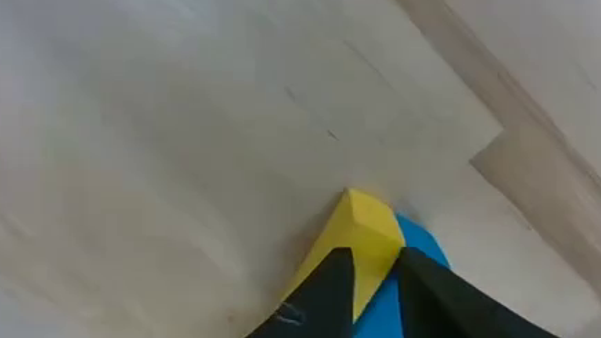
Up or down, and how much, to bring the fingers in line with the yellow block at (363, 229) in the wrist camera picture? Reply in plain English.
0.3 in up relative to the gripper axis.
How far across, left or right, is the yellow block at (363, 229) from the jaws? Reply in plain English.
Best guess: 0.2 in left.
